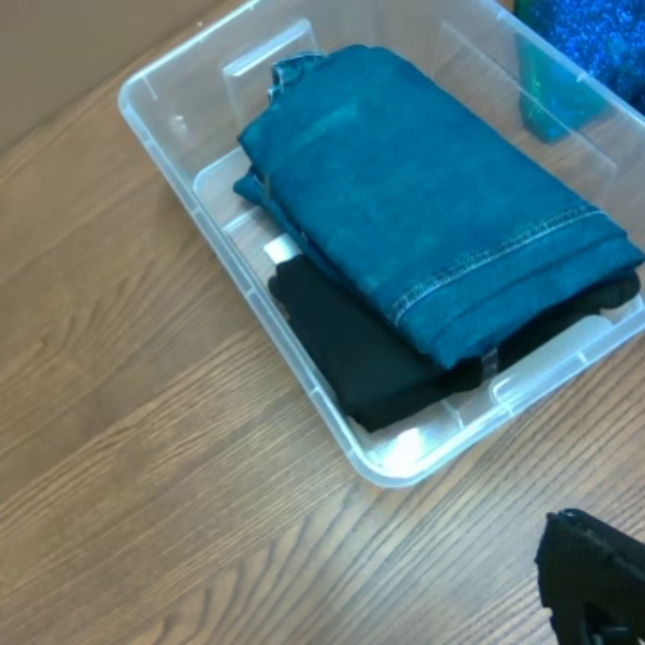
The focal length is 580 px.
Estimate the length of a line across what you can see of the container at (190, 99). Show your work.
Actual span ~ 27.2 cm
Edges: (246, 298), (583, 73)
Apparent span = sqrt((583 - 246)**2 + (298 - 73)**2) = 405 px
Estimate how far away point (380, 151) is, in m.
0.458
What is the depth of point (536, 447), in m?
0.435
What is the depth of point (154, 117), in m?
0.493
